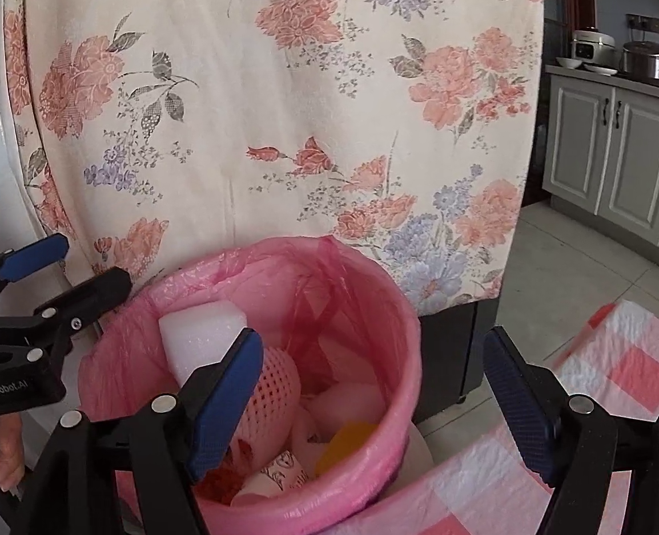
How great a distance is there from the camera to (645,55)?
0.840 metres

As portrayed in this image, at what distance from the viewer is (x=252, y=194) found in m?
0.379

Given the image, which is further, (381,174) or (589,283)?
(589,283)

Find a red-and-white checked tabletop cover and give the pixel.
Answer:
(656, 410)

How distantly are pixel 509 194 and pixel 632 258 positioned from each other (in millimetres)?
1306

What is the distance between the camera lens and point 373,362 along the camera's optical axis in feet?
1.019

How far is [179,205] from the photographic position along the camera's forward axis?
1.145 ft

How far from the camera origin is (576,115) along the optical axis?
1.254 metres

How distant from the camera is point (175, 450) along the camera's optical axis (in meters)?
0.068

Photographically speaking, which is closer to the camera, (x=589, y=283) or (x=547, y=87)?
(x=589, y=283)

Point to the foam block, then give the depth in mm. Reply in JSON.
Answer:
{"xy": [199, 336], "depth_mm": 251}

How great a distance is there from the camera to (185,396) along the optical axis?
84 millimetres

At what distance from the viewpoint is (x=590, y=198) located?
1.355m

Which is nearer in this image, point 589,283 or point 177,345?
point 177,345

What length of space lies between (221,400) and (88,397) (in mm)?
168

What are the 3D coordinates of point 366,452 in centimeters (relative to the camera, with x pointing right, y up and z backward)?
(1.5, -8.5, -14.5)

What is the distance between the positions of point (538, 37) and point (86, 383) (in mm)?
650

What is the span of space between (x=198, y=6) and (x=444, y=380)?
76.9 centimetres

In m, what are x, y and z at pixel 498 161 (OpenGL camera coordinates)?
(0.249, 0.158, -0.464)
